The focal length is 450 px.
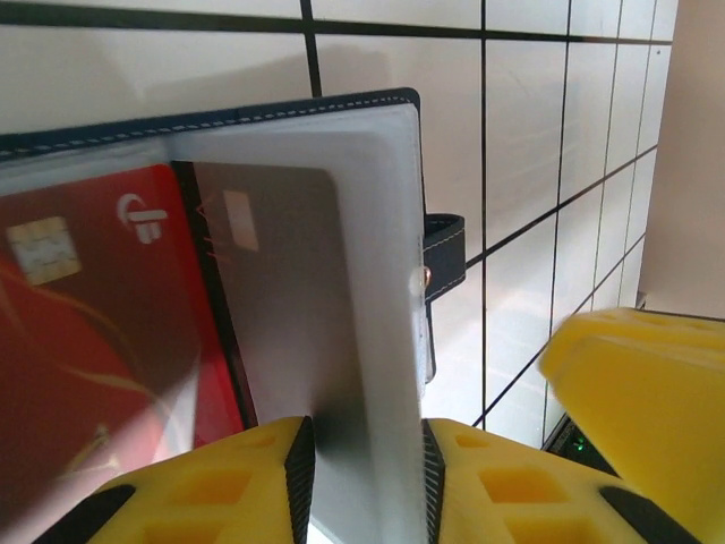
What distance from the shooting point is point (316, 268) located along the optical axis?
0.074 metres

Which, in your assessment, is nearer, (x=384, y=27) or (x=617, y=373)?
(x=617, y=373)

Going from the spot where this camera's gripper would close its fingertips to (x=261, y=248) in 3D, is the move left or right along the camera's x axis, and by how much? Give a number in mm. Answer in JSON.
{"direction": "left", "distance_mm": 20}

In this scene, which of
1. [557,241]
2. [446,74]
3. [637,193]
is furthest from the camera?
[637,193]

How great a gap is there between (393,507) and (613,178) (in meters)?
0.385

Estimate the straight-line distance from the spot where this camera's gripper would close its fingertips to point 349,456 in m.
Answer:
0.009

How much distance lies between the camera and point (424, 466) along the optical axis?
8.0 centimetres

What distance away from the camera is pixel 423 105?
16.7 centimetres

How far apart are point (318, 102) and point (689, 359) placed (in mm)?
109

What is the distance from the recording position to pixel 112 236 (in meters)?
0.087

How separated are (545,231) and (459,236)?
0.506 ft

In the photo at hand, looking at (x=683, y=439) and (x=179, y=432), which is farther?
(x=179, y=432)

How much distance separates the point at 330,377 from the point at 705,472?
0.065 meters

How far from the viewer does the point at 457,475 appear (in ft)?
0.220

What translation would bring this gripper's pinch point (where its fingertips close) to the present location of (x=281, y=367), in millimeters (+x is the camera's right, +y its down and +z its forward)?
(-18, -15, 1)

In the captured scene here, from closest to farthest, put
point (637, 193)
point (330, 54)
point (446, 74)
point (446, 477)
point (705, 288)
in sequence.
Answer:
point (446, 477) < point (330, 54) < point (446, 74) < point (637, 193) < point (705, 288)

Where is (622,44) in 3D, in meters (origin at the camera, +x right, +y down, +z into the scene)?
(0.196, -0.172, 0.332)

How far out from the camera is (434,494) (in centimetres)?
7.9

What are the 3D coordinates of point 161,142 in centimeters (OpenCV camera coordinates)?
(-4.3, -2.8, 9.6)

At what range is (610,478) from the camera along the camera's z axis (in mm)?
66

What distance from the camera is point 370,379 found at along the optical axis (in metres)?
0.072

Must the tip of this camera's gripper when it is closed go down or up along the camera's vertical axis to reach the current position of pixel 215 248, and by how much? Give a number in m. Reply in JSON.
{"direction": "up", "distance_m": 0.040}

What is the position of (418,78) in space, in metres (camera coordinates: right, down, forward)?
(0.021, -0.071, 0.163)

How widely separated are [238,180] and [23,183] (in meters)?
0.036

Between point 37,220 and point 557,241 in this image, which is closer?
point 37,220

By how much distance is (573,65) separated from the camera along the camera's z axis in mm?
268

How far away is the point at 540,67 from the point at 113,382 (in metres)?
0.245
